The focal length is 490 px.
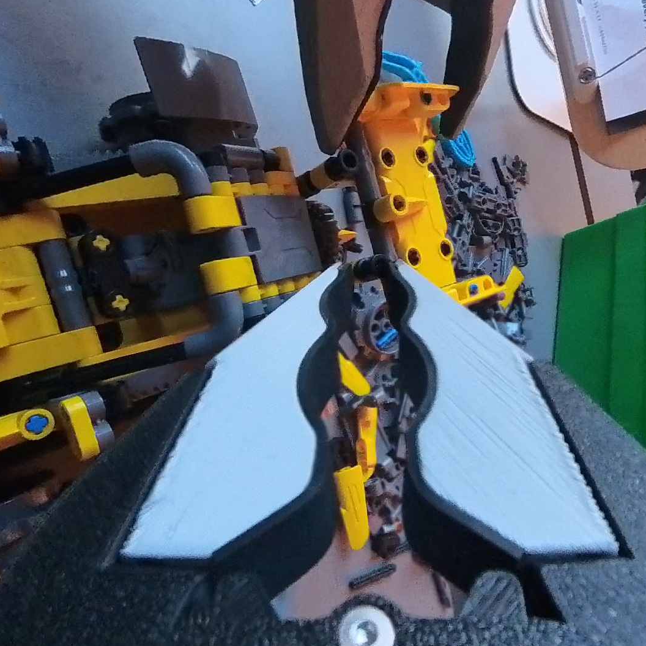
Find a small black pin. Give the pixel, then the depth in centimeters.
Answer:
(368, 265), 14.3 centimeters

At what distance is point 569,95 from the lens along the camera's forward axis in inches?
14.53

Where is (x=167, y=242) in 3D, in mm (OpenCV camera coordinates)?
(-42, -23, 142)

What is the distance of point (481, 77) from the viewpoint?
15.7 cm

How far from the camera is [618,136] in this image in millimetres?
361

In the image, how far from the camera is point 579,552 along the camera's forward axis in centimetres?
6.1

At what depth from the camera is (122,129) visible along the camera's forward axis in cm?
16.6

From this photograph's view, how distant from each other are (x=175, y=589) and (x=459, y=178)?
1.075 ft

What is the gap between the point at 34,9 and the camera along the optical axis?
19.1 centimetres

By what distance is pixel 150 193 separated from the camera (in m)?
0.141

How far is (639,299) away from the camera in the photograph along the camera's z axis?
36.3 cm

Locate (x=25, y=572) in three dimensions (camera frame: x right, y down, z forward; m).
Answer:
(-0.036, 0.031, 0.065)
